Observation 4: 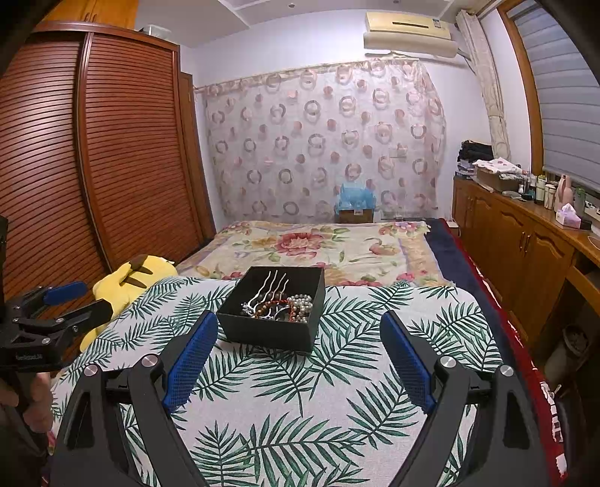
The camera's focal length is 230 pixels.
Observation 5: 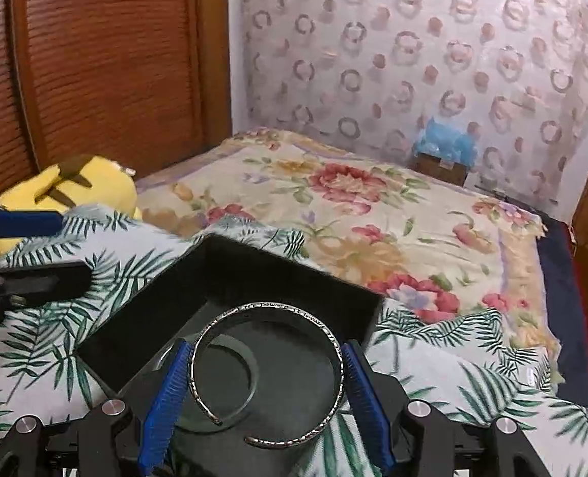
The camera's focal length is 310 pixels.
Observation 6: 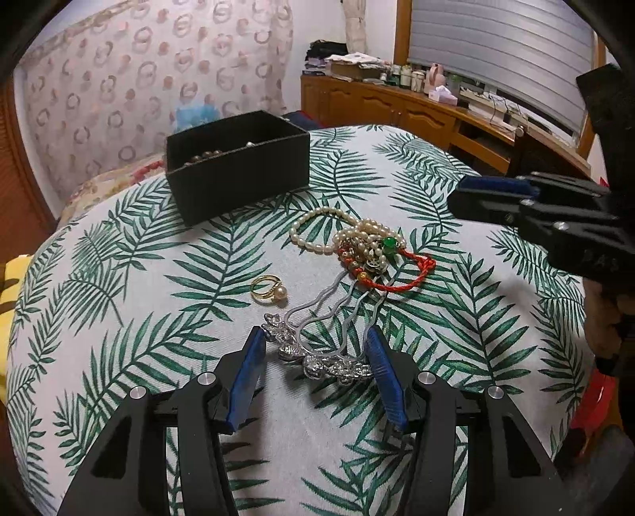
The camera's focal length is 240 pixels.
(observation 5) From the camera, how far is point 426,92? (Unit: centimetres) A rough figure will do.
160 cm

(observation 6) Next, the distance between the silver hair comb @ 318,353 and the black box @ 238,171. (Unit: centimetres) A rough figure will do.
15 cm

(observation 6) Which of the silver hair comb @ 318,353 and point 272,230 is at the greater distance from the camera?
point 272,230

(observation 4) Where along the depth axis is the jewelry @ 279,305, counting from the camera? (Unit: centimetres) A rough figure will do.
34 cm

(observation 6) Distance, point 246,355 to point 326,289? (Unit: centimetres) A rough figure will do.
8 cm

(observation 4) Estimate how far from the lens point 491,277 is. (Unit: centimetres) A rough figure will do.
118 cm

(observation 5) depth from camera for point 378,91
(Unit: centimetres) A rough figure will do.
172 cm

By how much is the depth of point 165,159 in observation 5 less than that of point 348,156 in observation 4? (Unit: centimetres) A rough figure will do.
80 cm

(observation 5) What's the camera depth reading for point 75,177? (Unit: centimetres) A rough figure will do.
57 cm

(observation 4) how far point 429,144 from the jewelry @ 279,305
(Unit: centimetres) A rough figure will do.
206 cm

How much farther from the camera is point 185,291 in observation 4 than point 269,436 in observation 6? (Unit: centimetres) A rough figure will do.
35 cm

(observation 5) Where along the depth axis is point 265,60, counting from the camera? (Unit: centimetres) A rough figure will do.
190 cm

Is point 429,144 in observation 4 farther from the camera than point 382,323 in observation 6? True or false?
true

